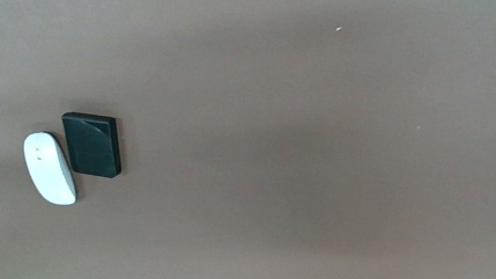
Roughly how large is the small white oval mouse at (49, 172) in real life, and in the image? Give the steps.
True span ≈ 10.9 cm
Endpoints: (34, 134), (62, 203)
Span in the image = sqrt((62 - 34)^2 + (203 - 134)^2) = 74 px
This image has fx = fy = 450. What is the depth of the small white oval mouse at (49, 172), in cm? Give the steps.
Distance = focal length * true span / span in the image = 450 * 10.9 / 74 = 66.3 cm
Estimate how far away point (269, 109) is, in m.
0.526
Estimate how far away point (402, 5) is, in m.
0.440
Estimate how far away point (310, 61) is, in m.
0.489
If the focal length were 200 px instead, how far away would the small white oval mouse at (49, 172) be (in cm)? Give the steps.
Distance = focal length * true span / span in the image = 200 * 10.9 / 74 = 29.5 cm
